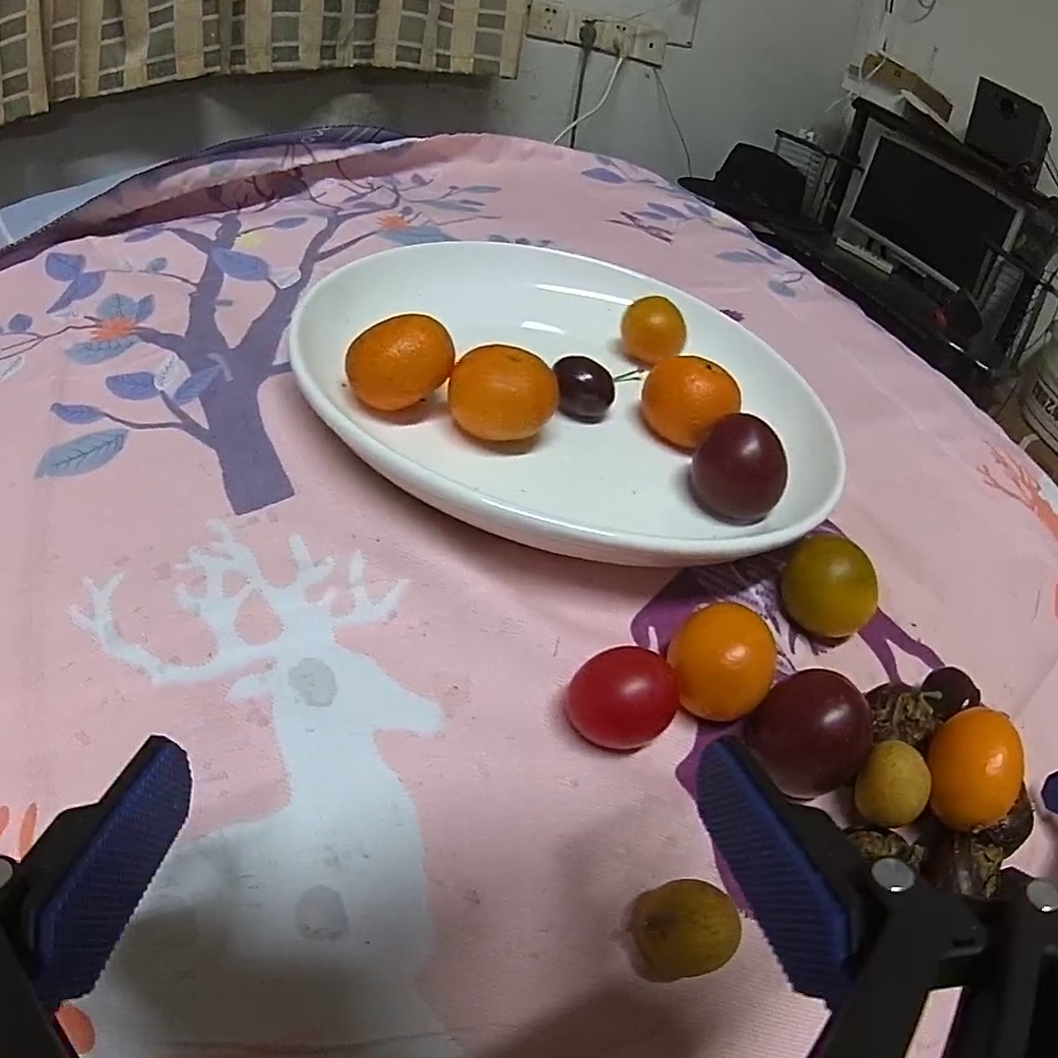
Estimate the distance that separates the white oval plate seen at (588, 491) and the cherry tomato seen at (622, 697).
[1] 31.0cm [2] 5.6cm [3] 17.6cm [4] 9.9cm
[4] 9.9cm
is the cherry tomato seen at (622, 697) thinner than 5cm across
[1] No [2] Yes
[2] Yes
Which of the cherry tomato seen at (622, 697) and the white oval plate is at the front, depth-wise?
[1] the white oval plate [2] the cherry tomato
[2] the cherry tomato
